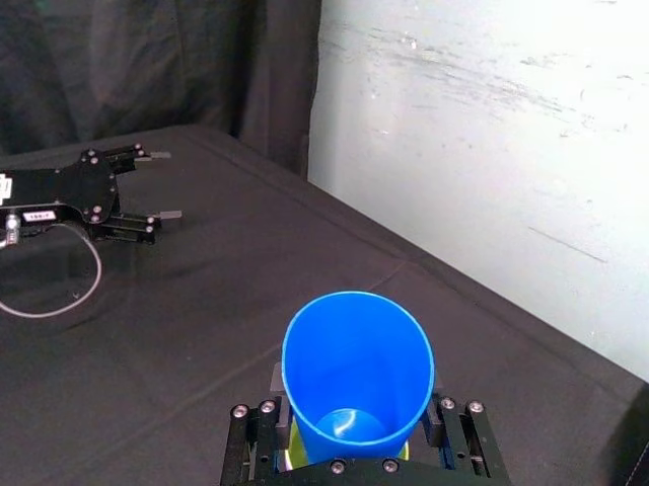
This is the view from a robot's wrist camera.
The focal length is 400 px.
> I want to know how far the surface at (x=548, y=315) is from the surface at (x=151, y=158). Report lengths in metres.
0.665
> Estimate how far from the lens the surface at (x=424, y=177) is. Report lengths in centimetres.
79.7
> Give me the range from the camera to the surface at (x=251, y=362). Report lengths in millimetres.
355
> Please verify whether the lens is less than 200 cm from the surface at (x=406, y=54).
Yes.
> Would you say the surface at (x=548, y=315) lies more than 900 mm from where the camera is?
No.
